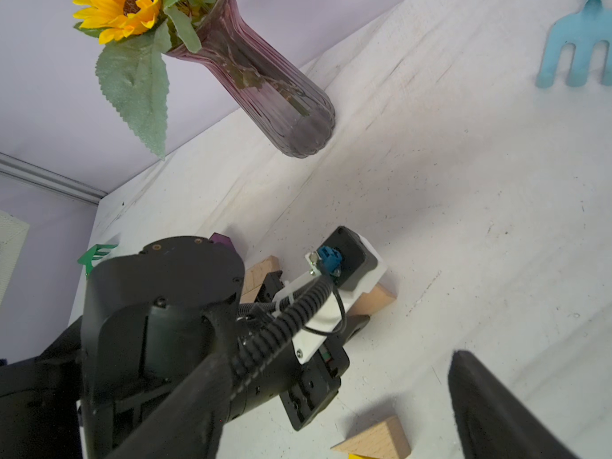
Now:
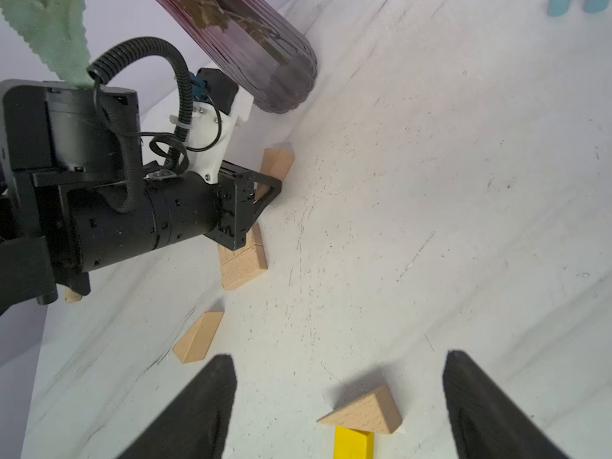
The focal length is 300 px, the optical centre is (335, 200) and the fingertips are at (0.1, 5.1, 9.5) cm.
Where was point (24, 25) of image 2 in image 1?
[117, 98]
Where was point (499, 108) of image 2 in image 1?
[496, 163]
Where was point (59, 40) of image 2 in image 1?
[144, 112]
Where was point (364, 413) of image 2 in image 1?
[376, 440]
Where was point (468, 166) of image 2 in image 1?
[470, 213]
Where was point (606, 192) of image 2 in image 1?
[591, 241]
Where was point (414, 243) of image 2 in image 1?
[422, 281]
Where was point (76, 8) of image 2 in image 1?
[160, 90]
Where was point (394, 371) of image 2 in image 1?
[403, 402]
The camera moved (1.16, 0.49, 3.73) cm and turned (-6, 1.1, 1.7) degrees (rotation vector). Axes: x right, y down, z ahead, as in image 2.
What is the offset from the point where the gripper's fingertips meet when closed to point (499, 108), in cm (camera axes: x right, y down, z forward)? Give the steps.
Match in image 1: (496, 163)
Lens distortion: small, but non-square pixels can throw off triangulation
Depth by eye ≈ 27.5 cm
Right of the camera ≈ 15.0 cm
Down from the camera ≈ -7.9 cm
Offset = (right, down, depth) − fingertips = (15.0, -7.9, 27.5) − (0.1, 5.1, 9.5) = (14.9, -13.0, 18.0) cm
If I closed now, would that point be between the fingertips? no
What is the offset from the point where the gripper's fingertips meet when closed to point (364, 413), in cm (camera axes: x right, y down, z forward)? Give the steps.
Match in image 1: (376, 440)
Lens distortion: small, but non-square pixels can throw off triangulation
Depth by eye ≈ 23.7 cm
Right of the camera ≈ 2.3 cm
Down from the camera ≈ 15.7 cm
Offset = (right, down, depth) − fingertips = (2.3, 15.7, 23.7) − (0.1, 5.1, 9.5) = (2.2, 10.6, 14.2) cm
If I closed now, would that point be between the fingertips? no
